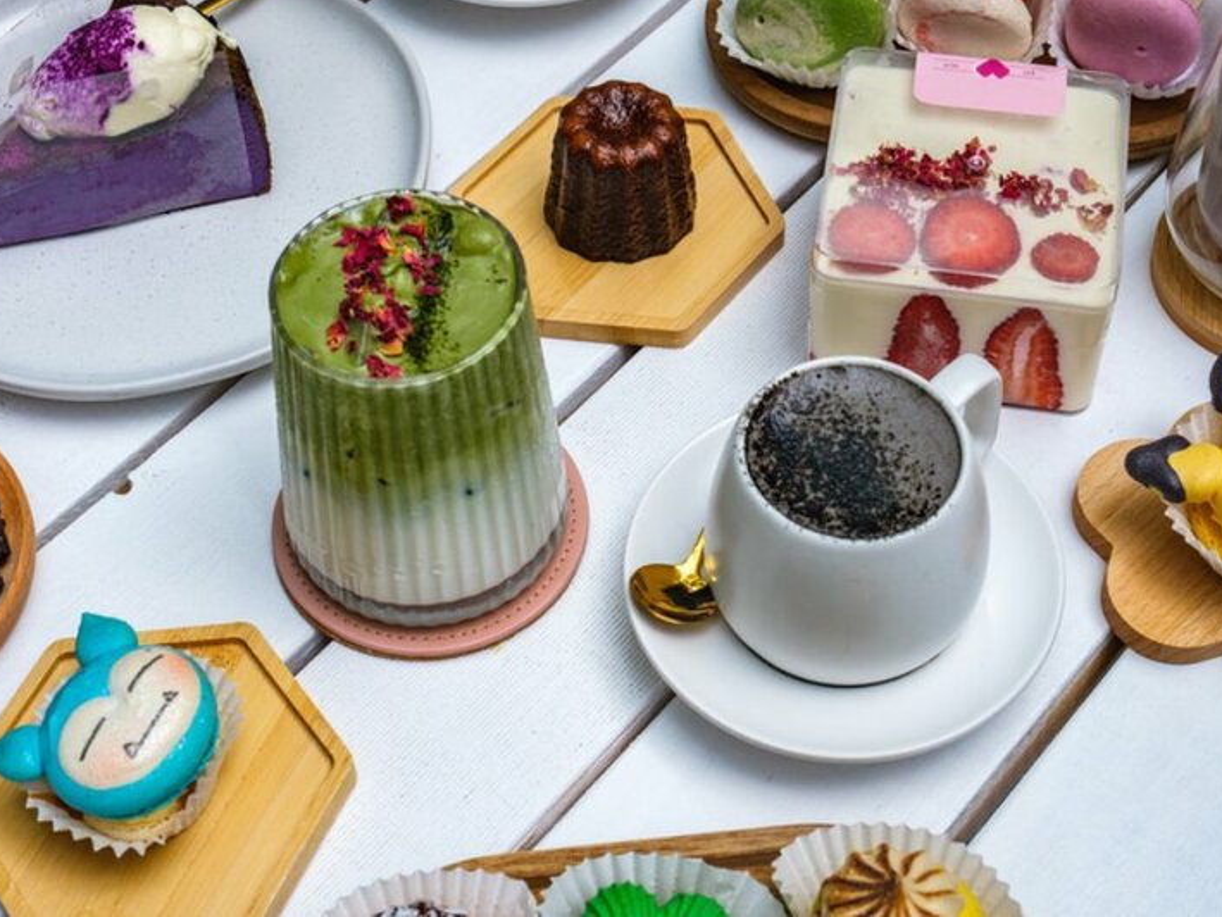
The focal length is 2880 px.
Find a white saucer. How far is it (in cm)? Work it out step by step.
Location: (855, 709)
Edge pixels: (631, 623), (1048, 647)
Size in the image = √((1048 − 631)² + (647 − 623)²) = 418 px
Physical size ≈ 13.2 cm
Depth = focal length × physical size / size in the image = 2880 × 13.2 / 418 = 90.9 cm
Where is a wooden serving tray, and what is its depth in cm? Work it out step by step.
Location: (821, 100)
Edge pixels: (710, 52), (1190, 97)
Size in the image = √((1190 − 710)² + (97 − 52)²) = 482 px
Physical size ≈ 17.9 cm
Depth = focal length × physical size / size in the image = 2880 × 17.9 / 482 = 107.0 cm
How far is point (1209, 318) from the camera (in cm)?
101.4
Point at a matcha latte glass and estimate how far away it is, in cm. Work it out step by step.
Location: (412, 411)
Edge pixels: (385, 193), (440, 621)
Size in the image = √((440 − 385)² + (621 − 193)²) = 432 px
Physical size ≈ 13.1 cm
Depth = focal length × physical size / size in the image = 2880 × 13.1 / 432 = 87.3 cm
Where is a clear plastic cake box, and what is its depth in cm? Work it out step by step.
Location: (972, 230)
Edge pixels: (835, 126), (1103, 330)
Size in the image = √((1103 − 835)² + (330 − 126)²) = 337 px
Physical size ≈ 11.4 cm
Depth = focal length × physical size / size in the image = 2880 × 11.4 / 337 = 97.4 cm
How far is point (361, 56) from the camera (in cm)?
108.9
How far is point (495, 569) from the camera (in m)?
0.924
